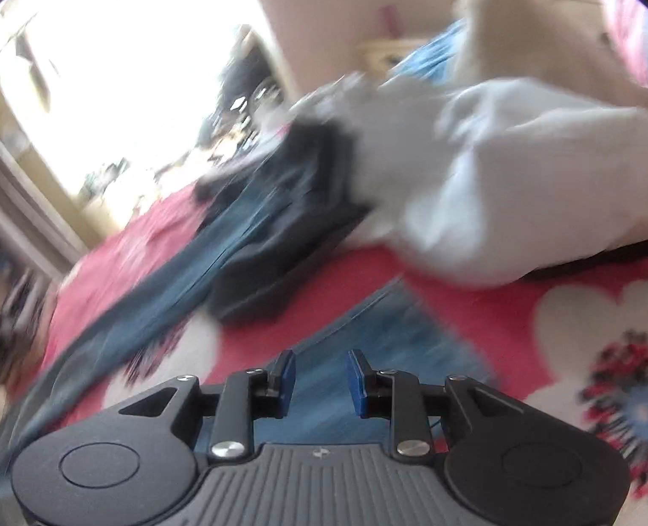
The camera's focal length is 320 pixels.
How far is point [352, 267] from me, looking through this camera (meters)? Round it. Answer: approximately 0.32 meters
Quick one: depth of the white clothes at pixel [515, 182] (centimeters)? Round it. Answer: approximately 16 centimeters
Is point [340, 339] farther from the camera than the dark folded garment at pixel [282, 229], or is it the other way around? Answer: the dark folded garment at pixel [282, 229]
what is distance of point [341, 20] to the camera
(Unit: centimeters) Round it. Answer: approximately 121 centimeters
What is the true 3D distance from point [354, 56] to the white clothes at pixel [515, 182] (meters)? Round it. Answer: approximately 1.53 meters
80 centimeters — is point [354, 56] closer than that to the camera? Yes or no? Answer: no
